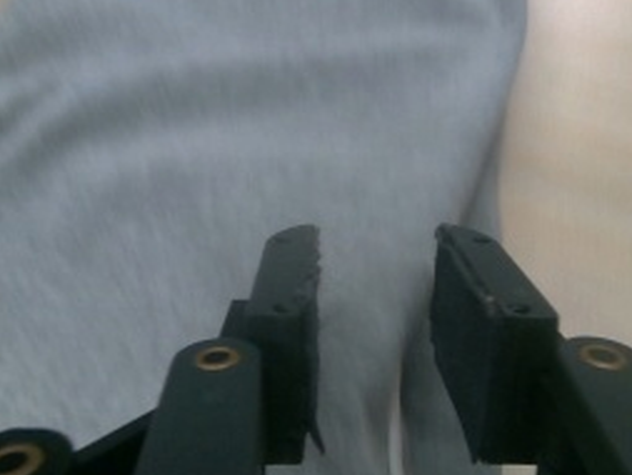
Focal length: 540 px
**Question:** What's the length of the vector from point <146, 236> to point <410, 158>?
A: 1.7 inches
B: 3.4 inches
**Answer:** B

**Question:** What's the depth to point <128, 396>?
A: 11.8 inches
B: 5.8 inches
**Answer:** B

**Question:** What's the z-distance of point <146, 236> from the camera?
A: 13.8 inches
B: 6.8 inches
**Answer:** B

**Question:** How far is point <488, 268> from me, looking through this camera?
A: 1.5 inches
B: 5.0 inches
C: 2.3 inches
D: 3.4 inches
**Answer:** D

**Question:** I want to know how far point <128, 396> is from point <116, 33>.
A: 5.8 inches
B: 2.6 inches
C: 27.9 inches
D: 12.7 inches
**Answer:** A

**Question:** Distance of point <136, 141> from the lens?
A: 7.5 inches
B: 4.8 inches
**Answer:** A

